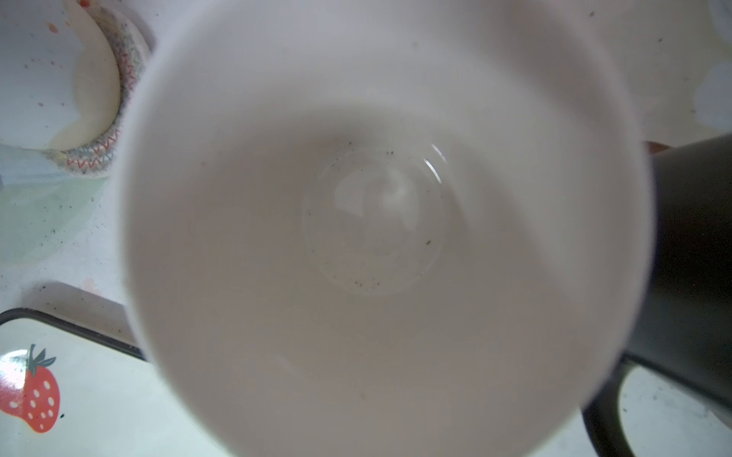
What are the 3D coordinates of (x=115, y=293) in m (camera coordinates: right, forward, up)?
(-0.173, 0.183, -0.034)

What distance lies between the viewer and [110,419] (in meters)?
0.189

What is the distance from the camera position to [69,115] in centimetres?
13.9

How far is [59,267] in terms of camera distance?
0.187 metres

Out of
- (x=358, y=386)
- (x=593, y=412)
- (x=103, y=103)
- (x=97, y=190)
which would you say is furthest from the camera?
(x=97, y=190)

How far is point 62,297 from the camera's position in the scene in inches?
7.45

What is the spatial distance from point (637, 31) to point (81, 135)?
312 mm

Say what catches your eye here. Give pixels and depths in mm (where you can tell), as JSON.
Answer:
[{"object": "cup", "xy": [357, 98]}, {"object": "tray", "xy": [98, 396], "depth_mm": 188}]

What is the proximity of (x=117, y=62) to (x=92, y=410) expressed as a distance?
230 mm

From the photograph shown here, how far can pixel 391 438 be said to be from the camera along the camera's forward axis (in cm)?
6.1

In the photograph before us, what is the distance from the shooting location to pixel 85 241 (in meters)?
0.183

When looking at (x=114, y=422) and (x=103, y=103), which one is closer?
(x=103, y=103)

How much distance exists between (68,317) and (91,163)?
109 mm

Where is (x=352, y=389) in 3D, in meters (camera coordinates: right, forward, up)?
(-0.002, 0.083, -0.045)

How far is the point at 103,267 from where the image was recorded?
18.3 centimetres

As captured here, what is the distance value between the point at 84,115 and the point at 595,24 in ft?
0.919

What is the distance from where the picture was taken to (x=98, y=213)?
0.589 feet

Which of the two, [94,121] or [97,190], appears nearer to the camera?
[94,121]
